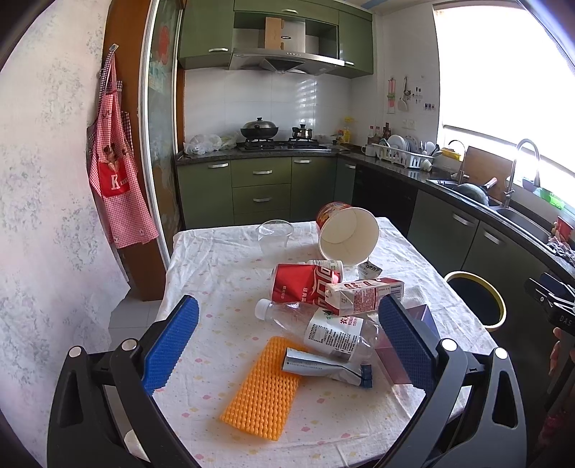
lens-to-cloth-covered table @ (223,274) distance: 43.4 centimeters.
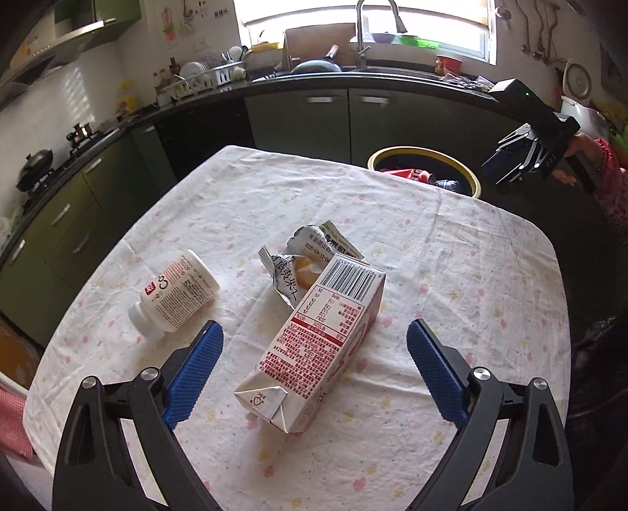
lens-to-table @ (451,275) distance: 20.1 centimeters.
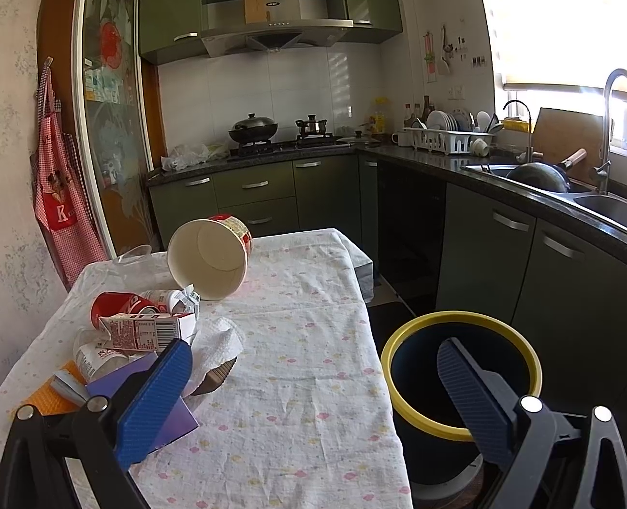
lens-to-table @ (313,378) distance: 29.8 centimeters.
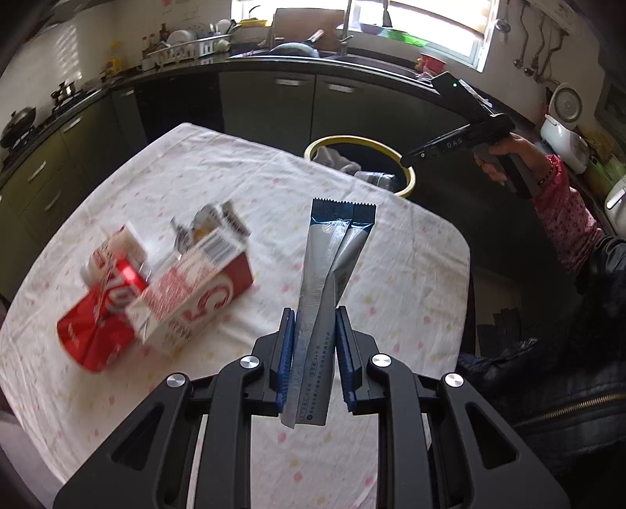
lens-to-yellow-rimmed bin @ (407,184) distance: 44.7 centimeters.
